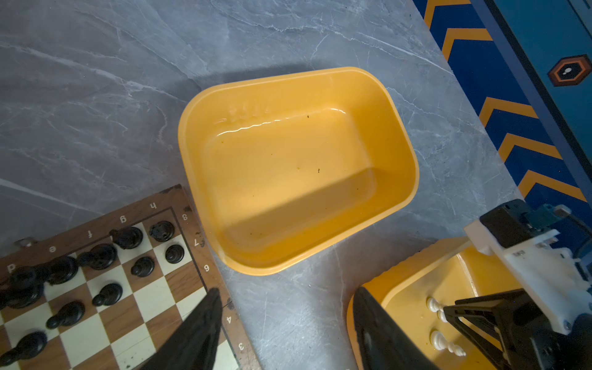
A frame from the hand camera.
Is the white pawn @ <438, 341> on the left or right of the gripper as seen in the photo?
Right.
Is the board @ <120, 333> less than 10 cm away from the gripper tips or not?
no
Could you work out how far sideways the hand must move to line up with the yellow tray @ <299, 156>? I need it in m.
Roughly 0.017 m right for the yellow tray @ <299, 156>.
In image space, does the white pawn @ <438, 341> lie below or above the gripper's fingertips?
In the photo, the white pawn @ <438, 341> is below the gripper's fingertips.
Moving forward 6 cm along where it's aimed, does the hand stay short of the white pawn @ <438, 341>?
yes
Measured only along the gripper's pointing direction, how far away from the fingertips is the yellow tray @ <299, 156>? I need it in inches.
7.6 in forward.
